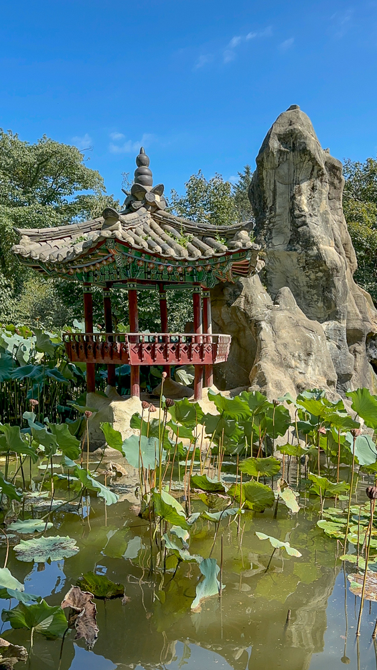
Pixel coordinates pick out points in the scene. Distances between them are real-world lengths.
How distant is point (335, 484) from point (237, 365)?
5476 mm

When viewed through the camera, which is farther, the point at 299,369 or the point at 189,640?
the point at 299,369

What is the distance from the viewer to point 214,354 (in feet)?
26.6

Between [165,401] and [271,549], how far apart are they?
5.03ft

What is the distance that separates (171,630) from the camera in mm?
2900

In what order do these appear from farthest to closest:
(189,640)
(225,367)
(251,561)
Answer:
(225,367)
(251,561)
(189,640)

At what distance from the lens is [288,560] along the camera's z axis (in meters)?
3.87

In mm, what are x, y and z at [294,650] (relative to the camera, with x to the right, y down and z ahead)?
(569, 1698, 2719)

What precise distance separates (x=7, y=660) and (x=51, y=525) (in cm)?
190

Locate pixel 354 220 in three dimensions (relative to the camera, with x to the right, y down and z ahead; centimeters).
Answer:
(548, -376, 1667)

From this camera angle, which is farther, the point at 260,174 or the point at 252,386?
the point at 260,174

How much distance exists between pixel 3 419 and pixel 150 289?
138 inches

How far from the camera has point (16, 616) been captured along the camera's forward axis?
252 cm

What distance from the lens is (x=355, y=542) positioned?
3.95m

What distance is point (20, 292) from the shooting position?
19656 millimetres

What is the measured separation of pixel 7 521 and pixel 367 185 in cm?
1835

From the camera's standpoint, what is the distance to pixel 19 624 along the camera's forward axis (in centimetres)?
256

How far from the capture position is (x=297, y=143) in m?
10.7

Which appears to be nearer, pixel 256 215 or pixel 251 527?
pixel 251 527

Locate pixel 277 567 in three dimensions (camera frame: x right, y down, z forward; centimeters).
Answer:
(66, 172, 375)

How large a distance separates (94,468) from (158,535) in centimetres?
280

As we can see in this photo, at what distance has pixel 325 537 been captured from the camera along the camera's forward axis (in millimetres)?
4277

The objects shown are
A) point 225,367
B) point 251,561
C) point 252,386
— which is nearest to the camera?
point 251,561
